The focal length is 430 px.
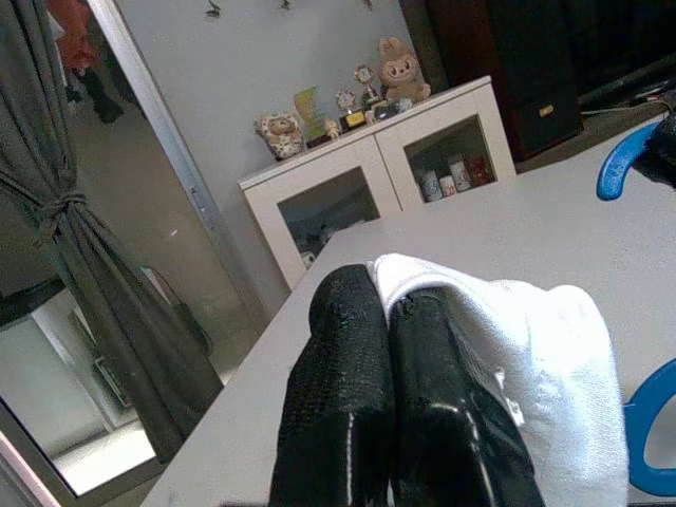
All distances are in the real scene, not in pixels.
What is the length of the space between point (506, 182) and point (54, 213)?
1.171 m

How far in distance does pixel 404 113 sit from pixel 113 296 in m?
0.968

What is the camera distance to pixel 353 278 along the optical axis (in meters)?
0.082

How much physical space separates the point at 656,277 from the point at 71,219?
52.07 inches

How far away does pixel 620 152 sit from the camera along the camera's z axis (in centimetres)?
15.5

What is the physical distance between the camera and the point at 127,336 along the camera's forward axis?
1262mm

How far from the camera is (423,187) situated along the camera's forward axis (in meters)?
1.282

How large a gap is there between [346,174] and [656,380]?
1009mm

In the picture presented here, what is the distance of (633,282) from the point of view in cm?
37.7

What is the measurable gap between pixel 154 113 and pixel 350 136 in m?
0.669

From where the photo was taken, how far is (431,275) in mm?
82

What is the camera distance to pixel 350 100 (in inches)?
54.55

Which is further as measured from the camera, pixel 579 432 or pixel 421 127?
pixel 421 127

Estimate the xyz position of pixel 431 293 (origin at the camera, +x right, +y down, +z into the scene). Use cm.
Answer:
(1.7, 0.7, 8.1)

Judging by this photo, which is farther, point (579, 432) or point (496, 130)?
point (496, 130)

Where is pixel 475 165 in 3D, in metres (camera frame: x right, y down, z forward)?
(0.401, -0.263, 1.271)

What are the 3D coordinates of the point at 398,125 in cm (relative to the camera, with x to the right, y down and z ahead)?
(15.1, -33.7, 112.0)

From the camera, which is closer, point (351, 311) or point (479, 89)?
point (351, 311)

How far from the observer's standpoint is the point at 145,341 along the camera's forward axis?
127.2 centimetres

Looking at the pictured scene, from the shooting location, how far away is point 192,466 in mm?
401

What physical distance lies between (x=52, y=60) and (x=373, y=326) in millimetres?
1408
